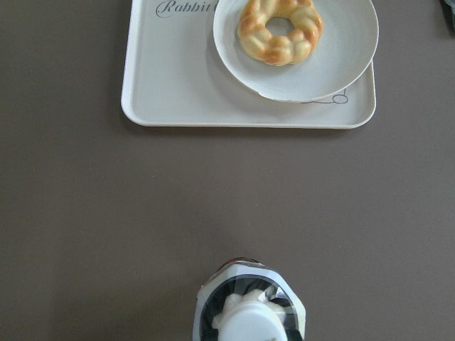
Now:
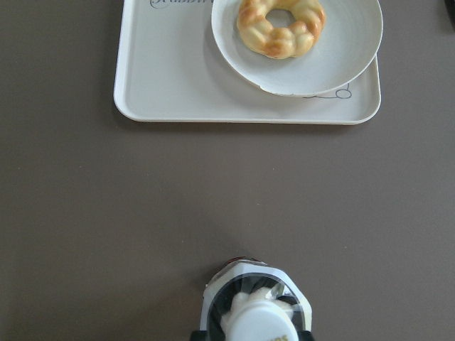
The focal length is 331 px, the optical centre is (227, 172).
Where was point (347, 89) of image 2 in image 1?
[343, 94]
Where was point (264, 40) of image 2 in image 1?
[263, 48]
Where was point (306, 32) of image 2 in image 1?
[304, 40]
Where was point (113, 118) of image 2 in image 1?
[120, 123]
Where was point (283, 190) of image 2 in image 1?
[280, 191]
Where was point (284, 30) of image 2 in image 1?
[283, 39]
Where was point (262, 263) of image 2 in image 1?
[259, 264]
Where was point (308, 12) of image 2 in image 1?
[306, 20]
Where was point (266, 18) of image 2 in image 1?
[266, 26]
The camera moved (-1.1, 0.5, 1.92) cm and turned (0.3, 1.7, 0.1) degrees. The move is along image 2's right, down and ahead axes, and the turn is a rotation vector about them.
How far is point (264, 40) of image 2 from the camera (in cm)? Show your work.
In image 1: (263, 48)
Lens distortion: small
Without the rotation = (263, 48) rotated by (-0.3, -1.7, -0.1) degrees = (253, 50)
Parallax in x = 253 − 264 = -11 px
Pixels from centre = 253 − 227 = 26 px
Depth = (focal length × move right − pixels from centre × move ahead) ÷ parallax = (331 × (-1.1) − 26 × 1.92) ÷ (-11) = (-364.1 − 49.92) ÷ (-11) = -414.02 ÷ (-11) = 37.6 cm
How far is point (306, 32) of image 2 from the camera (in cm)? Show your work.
In image 1: (304, 40)
Lens distortion: small
Without the rotation = (304, 40) rotated by (-0.3, -1.7, -0.1) degrees = (293, 43)
Parallax in x = 293 − 306 = -13 px
Pixels from centre = 293 − 227 = 66 px
Depth = (focal length × move right − pixels from centre × move ahead) ÷ parallax = (331 × (-1.1) − 66 × 1.92) ÷ (-13) = (-364.1 − 126.72) ÷ (-13) = -490.82 ÷ (-13) = 37.8 cm
